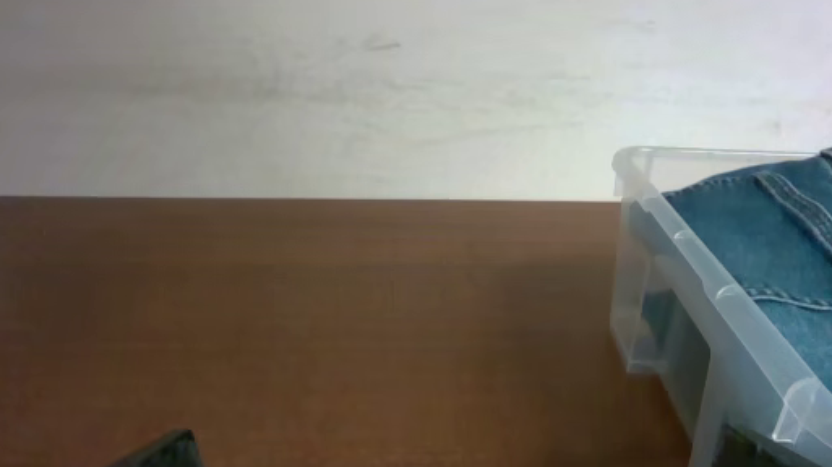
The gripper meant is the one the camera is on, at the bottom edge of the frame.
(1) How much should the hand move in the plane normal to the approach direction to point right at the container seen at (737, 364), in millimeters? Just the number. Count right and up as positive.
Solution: [+108, -51]
